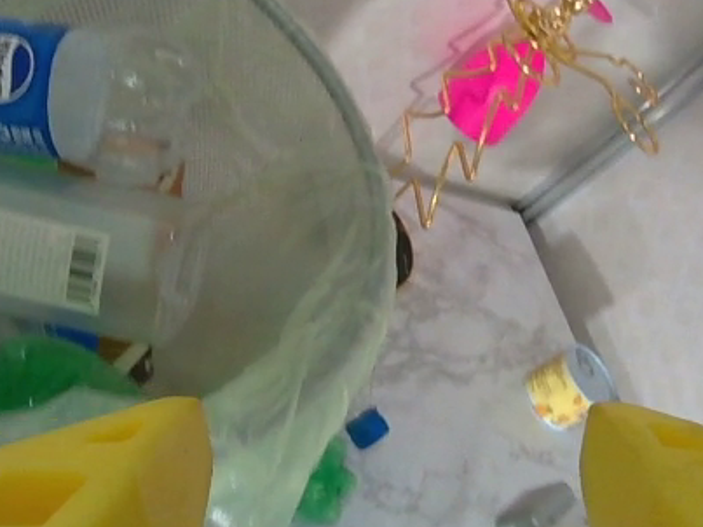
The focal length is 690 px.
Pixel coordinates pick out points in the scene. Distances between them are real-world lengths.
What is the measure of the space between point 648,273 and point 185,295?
714 mm

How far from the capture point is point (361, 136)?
29.9 cm

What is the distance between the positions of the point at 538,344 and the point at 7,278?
65.2cm

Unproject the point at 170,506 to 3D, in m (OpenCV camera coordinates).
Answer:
(-0.021, 0.029, 0.084)

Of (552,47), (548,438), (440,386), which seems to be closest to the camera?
(552,47)

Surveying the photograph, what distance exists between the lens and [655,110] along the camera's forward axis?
0.856 m

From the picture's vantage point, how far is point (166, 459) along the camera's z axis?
0.082 m

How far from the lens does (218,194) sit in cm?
35.6

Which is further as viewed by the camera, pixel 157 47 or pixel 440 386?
pixel 440 386

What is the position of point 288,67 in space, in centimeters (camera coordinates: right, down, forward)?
(-2.9, -9.2, 31.6)

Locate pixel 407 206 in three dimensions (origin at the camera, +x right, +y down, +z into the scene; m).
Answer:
(0.067, -0.068, 0.806)

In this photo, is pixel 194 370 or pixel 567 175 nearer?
pixel 194 370

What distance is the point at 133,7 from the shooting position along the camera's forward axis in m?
0.320

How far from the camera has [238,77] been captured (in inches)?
12.84

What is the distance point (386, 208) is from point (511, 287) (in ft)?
1.969

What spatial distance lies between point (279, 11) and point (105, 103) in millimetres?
90

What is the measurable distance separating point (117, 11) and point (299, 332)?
0.192 m

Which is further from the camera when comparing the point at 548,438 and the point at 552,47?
the point at 548,438

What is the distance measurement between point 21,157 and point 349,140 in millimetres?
136

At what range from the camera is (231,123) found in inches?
13.21

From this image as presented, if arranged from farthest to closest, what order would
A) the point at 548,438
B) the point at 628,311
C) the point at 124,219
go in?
the point at 628,311 → the point at 548,438 → the point at 124,219

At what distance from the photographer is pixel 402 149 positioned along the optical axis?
819 millimetres

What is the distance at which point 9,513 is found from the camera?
7.6 centimetres
